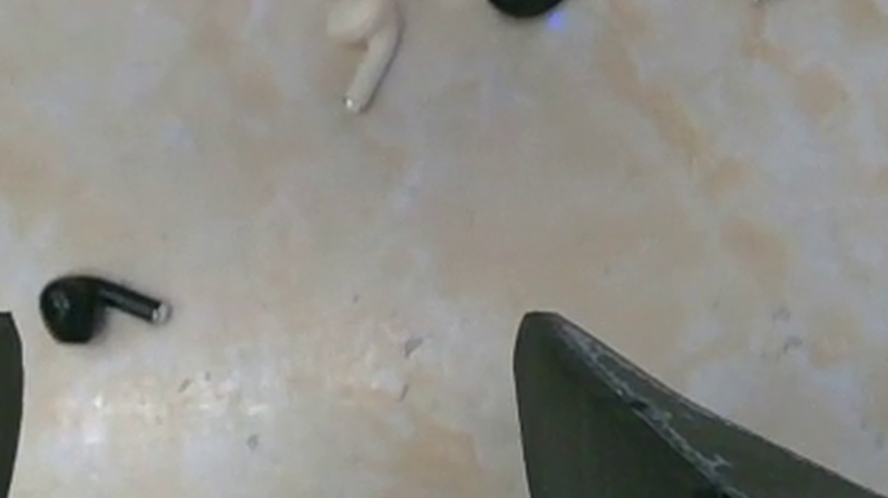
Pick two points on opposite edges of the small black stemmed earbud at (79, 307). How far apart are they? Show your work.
Real size ≈ 2.5 cm
Edges: (44, 317), (141, 292)
Size in the image = sqrt((141 - 44)^2 + (317 - 292)^2) = 100 px
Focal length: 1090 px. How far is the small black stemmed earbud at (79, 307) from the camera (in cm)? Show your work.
Depth = focal length * real size / size in the image = 1090 * 2.5 / 100 = 27.2 cm
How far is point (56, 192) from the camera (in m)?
0.292
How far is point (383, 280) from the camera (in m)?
0.272
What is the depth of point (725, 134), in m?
0.266
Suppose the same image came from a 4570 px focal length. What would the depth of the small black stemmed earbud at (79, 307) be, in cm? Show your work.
Depth = focal length * real size / size in the image = 4570 * 2.5 / 100 = 114.2 cm
